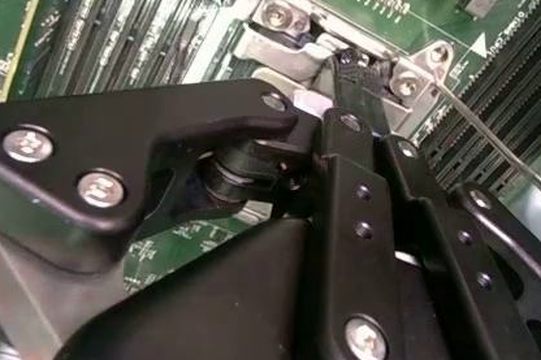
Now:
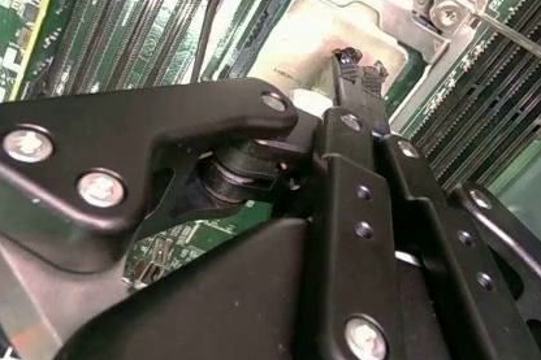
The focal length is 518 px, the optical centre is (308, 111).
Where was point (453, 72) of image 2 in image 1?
[416, 134]
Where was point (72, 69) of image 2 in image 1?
hidden
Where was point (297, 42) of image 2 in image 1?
hidden
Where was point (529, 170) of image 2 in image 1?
hidden
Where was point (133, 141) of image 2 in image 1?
on the gripper
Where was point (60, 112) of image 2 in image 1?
on the gripper
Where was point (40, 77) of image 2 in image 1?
hidden
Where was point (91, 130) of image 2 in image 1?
on the gripper
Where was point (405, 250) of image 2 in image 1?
on the gripper
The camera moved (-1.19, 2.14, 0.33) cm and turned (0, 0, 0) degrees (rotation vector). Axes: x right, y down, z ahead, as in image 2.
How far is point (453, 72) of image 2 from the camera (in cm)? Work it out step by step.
In image 1: (416, 134)
Lens distortion: small
Without the rotation = (416, 134) rotated by (0, 0, 0) degrees = (416, 134)
Parallax in y = 134 - 72 = 62 px
Pixels from centre = 134 - 111 = 23 px
Depth = (focal length * move down - pixels from centre * move ahead) / parallax = (518 * 2.14 - 23 * 0.33) / 62 = (1108.52 - 7.59) / 62 = 1100.93 / 62 = 17.8 cm
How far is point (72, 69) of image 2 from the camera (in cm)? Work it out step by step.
In image 1: hidden, so can't triangulate
Depth by eye: about 16.5 cm
